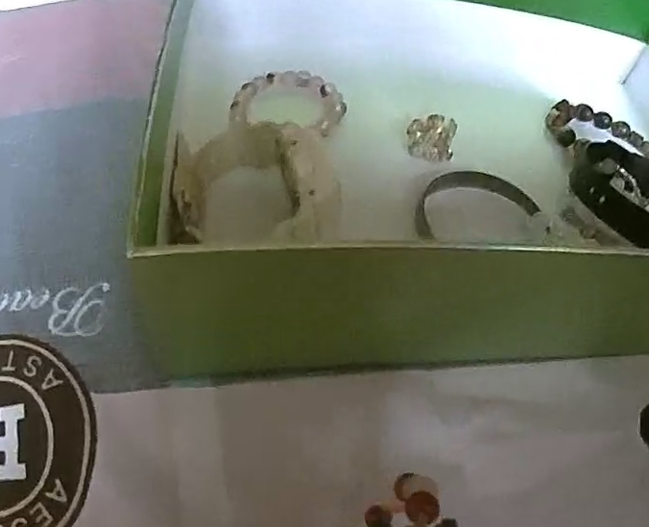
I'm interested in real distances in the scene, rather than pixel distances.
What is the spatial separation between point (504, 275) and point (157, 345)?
106 millimetres

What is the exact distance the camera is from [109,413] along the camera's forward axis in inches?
7.42

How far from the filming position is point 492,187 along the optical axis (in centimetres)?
26.7

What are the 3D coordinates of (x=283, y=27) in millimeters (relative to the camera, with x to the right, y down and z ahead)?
(-25, -131, 307)

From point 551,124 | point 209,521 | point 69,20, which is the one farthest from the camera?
point 69,20

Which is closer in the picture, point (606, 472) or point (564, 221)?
point (606, 472)

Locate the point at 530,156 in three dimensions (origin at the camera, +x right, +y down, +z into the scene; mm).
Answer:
(102, -58, 287)

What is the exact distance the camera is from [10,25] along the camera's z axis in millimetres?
324

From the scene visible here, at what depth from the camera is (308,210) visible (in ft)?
0.672

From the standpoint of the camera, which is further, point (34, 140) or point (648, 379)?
point (34, 140)

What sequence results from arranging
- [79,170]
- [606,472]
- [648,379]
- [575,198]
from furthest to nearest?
[575,198], [79,170], [648,379], [606,472]

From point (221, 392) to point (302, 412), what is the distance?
0.029 metres

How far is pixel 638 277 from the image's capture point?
17.2 cm

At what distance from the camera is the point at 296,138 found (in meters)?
0.217

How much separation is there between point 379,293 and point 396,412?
0.055m

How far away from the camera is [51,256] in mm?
223

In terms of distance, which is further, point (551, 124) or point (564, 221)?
point (551, 124)

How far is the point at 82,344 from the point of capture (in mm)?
202

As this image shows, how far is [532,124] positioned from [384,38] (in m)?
0.095

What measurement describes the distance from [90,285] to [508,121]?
0.221 m

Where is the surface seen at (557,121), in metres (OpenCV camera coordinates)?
(0.124, -0.083, 0.303)

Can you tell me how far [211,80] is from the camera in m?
0.291

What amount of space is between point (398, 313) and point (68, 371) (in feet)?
0.386
